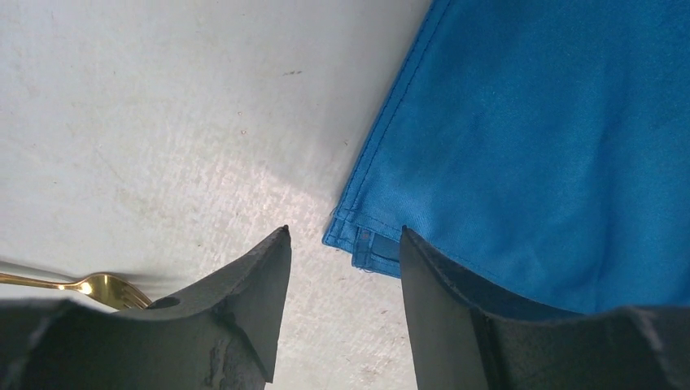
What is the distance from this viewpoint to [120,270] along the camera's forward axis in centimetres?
18.9

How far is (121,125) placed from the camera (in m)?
0.15

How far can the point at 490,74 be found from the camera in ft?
0.48

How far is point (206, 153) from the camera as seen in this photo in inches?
6.31

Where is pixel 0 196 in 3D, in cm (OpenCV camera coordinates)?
(-16.6, 0.0, 16.6)

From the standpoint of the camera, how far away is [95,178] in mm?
164

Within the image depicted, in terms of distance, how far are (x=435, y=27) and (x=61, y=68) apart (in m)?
0.15

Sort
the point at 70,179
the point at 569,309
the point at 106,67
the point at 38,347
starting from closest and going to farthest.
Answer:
the point at 38,347 → the point at 106,67 → the point at 70,179 → the point at 569,309

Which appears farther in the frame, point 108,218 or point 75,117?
point 108,218

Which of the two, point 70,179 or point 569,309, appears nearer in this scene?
point 70,179

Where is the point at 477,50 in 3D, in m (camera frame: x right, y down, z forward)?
(0.052, -0.058, 0.141)

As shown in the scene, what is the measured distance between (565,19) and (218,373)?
0.547 feet

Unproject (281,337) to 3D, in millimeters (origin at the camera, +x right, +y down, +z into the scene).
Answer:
(-41, 88, 217)

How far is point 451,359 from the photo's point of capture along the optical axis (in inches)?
3.05

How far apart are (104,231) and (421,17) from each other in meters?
0.18

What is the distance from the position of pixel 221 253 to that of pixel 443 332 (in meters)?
0.14

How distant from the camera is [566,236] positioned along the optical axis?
0.18 metres

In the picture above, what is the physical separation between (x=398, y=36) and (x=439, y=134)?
0.148ft

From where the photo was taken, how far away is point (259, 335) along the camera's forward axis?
0.314 feet

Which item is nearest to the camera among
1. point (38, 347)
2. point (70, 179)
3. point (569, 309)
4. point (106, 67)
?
point (38, 347)

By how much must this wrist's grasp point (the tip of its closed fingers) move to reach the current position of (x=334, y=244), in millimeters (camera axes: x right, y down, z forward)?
(-6, 9, 34)

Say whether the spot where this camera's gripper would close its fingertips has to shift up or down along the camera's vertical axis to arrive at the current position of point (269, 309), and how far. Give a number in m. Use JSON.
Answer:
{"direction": "down", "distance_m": 0.018}

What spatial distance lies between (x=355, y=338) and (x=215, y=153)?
0.14 metres

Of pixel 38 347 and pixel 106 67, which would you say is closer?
pixel 38 347

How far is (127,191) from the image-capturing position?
16.7 centimetres

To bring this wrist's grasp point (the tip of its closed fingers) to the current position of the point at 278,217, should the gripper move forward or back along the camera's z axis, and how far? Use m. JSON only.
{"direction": "forward", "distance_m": 0.027}

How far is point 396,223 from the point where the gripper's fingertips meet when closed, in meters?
0.04
